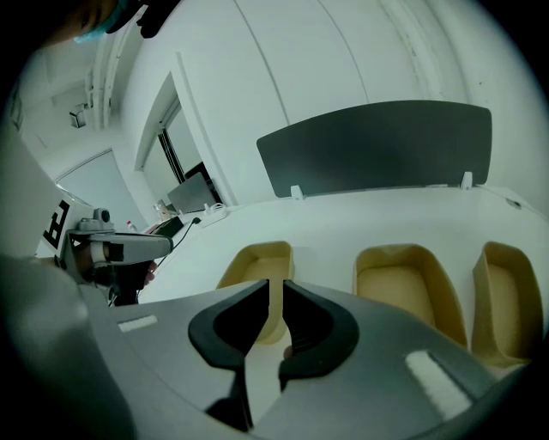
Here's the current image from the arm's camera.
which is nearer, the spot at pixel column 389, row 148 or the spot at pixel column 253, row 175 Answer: the spot at pixel column 389, row 148
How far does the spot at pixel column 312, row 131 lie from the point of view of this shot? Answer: 12.9 inches
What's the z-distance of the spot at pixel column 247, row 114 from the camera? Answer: 18.7 inches
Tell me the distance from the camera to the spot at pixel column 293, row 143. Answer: 14.6 inches
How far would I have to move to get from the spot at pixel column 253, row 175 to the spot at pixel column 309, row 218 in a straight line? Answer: 16.5 inches
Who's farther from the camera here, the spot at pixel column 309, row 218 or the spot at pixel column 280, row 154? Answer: the spot at pixel column 280, row 154
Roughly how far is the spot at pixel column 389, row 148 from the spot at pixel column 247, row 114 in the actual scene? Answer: 21.8 inches
